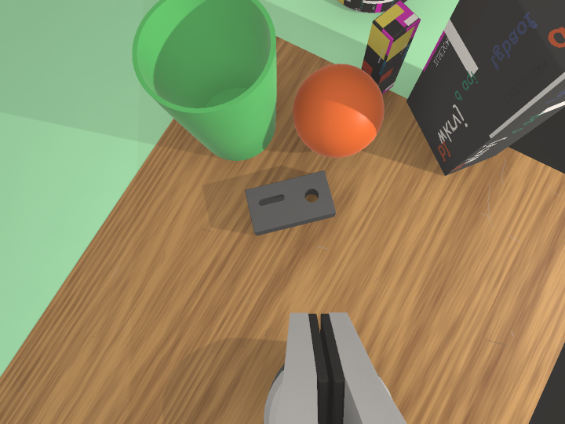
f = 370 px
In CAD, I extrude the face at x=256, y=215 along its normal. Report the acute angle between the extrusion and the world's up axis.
0°
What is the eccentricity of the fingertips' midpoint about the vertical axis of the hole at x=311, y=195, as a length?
9 centimeters
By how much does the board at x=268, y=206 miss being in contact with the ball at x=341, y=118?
1 centimeter
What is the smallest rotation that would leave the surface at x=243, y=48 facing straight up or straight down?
85°
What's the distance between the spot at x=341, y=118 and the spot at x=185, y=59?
12 centimeters
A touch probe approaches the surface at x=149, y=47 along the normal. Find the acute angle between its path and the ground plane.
4°
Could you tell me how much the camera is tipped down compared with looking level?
78°
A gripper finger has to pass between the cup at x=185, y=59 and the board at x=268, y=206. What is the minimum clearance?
3 centimeters
